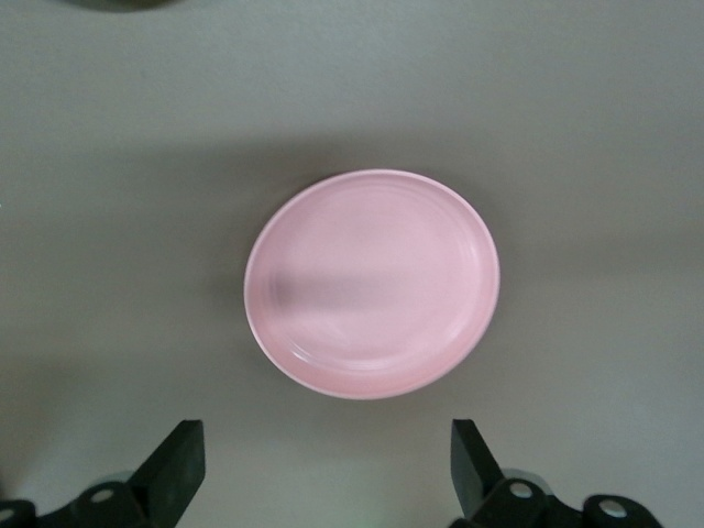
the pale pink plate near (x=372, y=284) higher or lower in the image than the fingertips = Higher.
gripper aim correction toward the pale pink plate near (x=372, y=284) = Right: 0.024 m; up: 0.033 m.
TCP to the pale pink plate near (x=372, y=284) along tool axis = 0.189 m.
